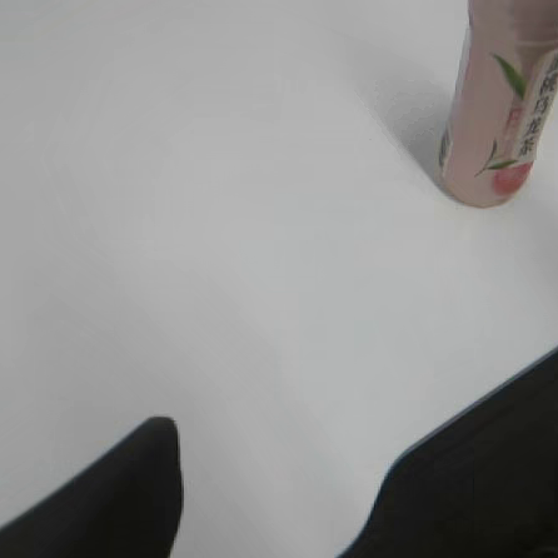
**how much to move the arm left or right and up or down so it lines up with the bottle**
7.7 cm to the right / 7.6 cm up

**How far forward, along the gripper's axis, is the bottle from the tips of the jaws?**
about 22.6 cm

